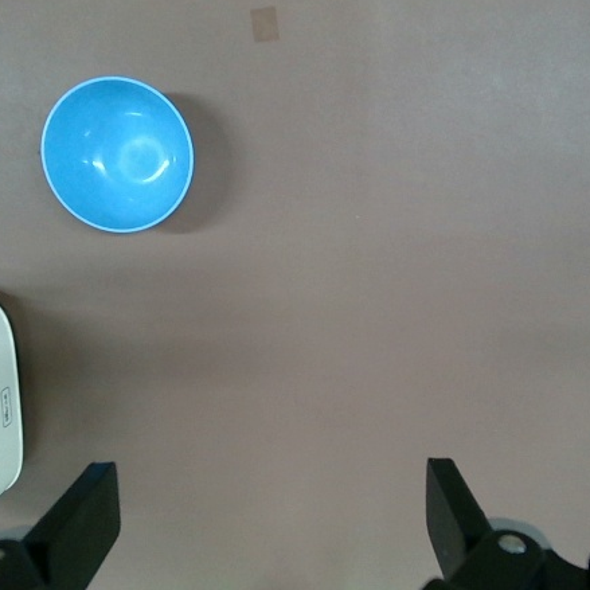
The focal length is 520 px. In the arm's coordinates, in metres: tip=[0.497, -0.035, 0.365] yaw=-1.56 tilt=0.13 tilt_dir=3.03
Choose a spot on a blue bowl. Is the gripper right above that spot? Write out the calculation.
Blue bowl: at (117, 145)
Where the gripper would land: (303, 255)
Error right in the image ≈ -0.175 m
Error up in the image ≈ 0.113 m
Image right, in the arm's axes = (cos(yaw), sin(yaw)) = (cos(-1.56), sin(-1.56)) = (0.011, -1.000)
Image up, in the arm's axes = (-sin(yaw), cos(yaw)) = (1.000, 0.011)
Move = error right · image right + error up · image up = -0.175 · (0.011, -1.000) + 0.113 · (1.000, 0.011) = (0.111, 0.176) m
Target = tip + move = (0.497, -0.035) + (0.111, 0.176) = (0.608, 0.141) m
Distance to move = √(0.111² + 0.176²) = 0.208 m
Lined up (within 0.02 m)? 0.208 ≥ 0.02, so no
